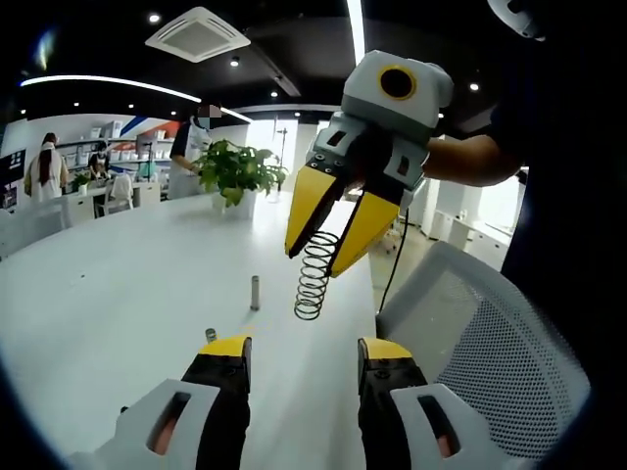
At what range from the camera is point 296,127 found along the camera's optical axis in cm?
488.1

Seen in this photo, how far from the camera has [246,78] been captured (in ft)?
10.91

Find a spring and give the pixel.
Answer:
(313, 279)

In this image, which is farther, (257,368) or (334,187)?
(257,368)

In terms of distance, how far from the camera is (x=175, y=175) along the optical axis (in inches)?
50.30

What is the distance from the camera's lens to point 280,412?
5.96 inches

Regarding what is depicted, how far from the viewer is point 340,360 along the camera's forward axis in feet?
0.75

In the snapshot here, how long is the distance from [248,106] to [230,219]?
5317mm

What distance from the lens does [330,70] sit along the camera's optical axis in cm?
296.8

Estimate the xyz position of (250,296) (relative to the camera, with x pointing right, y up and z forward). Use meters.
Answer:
(-0.103, -0.092, 0.340)

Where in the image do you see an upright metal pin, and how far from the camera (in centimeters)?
(256, 292), 30.1 centimeters

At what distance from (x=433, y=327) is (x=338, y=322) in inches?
5.68

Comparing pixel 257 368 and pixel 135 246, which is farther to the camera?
pixel 135 246

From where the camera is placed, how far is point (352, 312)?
1.085 ft

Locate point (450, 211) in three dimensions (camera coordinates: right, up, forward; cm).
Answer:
(319.7, 72.9, 392.6)

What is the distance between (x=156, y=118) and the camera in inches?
134.87

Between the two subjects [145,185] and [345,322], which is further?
[145,185]

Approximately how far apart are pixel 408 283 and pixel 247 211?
2.300 feet

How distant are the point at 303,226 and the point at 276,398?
0.608 ft
